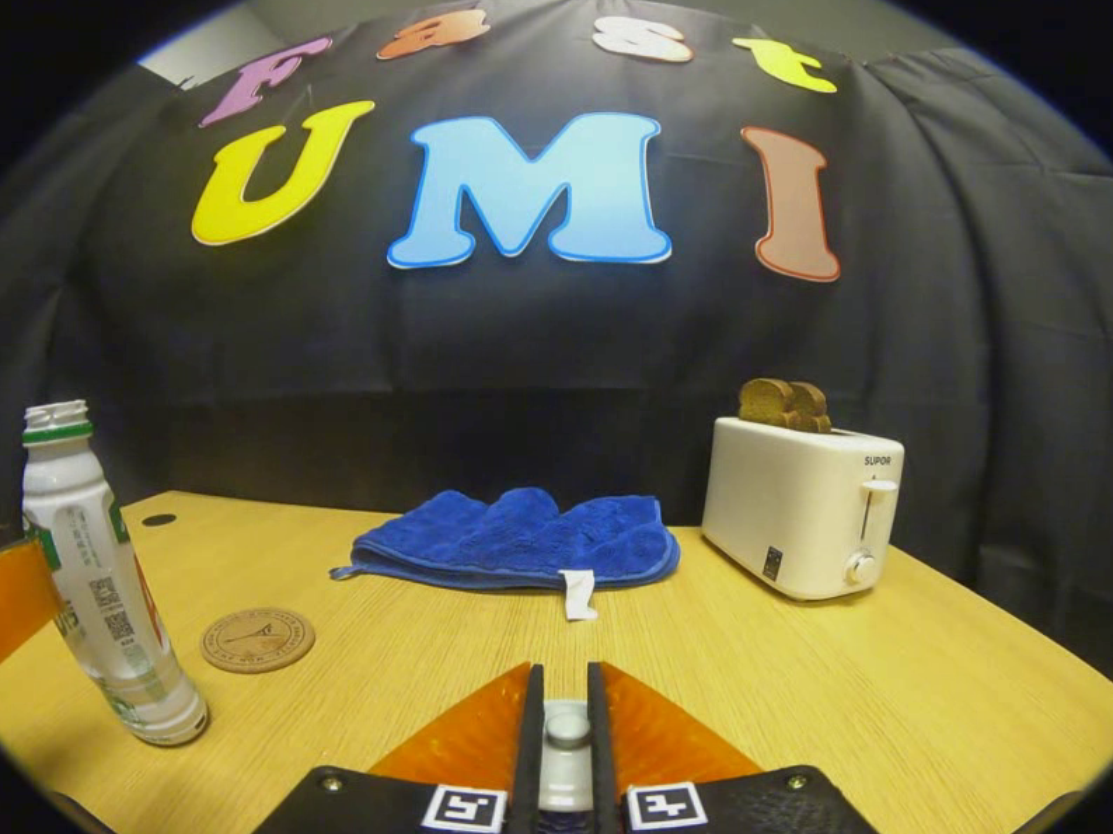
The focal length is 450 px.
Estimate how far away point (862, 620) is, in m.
0.291
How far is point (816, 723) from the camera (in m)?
0.179
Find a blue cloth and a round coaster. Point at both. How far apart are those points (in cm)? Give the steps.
Blue cloth: at (466, 545), depth ≈ 37.6 cm
Round coaster: at (253, 639), depth ≈ 23.5 cm
Gap in the image plane ≈ 13.9 cm
Depth gap = 37.6 − 23.5 = 14.1 cm
Distance = √(gap in the image plane² + depth gap²) = √(13.9² + 14.1²) = 19.8 cm
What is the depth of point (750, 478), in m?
0.420
